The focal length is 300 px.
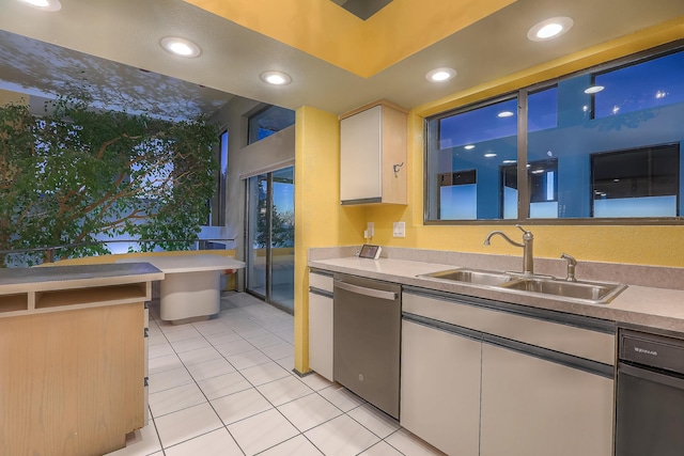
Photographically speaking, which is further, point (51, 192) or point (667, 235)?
point (51, 192)

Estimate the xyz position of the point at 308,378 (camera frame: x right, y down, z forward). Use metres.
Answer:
(-0.28, 1.25, 2.46)

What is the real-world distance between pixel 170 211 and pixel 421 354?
5.15 metres

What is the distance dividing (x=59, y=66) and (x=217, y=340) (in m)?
4.41

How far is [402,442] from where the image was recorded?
171 cm

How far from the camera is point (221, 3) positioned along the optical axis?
4.57 feet

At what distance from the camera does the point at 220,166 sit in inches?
254

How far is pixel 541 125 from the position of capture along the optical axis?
200 centimetres

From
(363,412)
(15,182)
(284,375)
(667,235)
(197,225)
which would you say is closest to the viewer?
(667,235)

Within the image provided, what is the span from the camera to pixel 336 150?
8.86 feet

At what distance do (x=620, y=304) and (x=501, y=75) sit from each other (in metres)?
1.58

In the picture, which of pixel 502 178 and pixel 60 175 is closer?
pixel 502 178

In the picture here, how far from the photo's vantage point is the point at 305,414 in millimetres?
1956

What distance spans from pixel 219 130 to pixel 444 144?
203 inches

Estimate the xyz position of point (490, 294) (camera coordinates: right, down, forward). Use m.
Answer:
(0.68, 0.31, 1.36)

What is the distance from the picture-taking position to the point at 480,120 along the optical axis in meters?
2.38

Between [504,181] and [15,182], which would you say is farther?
[15,182]

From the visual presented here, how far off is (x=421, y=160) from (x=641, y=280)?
1.60 meters

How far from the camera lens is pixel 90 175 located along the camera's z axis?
436 centimetres

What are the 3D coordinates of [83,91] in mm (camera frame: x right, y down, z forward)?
(-4080, -2163, 4672)

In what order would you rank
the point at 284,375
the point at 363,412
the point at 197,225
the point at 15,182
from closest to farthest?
the point at 363,412 < the point at 284,375 < the point at 15,182 < the point at 197,225

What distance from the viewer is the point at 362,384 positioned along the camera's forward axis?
2004 millimetres

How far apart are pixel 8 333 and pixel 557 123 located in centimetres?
328
